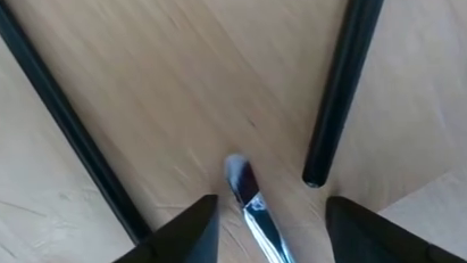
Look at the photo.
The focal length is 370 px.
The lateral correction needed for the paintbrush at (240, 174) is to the left.
